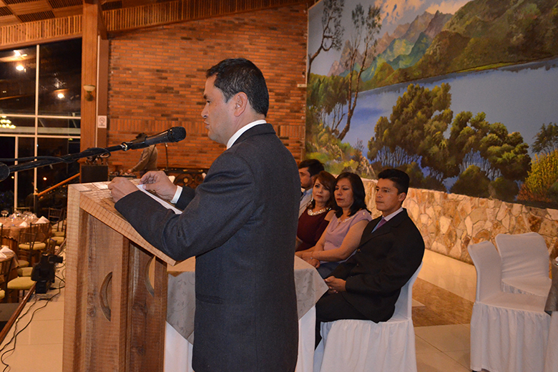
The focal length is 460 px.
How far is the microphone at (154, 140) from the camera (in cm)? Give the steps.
Edge pixels: (121, 144), (186, 132)
Physical size parallel to the image plane ≈ 23.5 cm
Size in the image = √((186 - 121)² + (144 - 132)²) = 66 px
Distance from the camera = focal length · physical size / size in the image = 460 · 23.5 / 66 = 163.8 cm
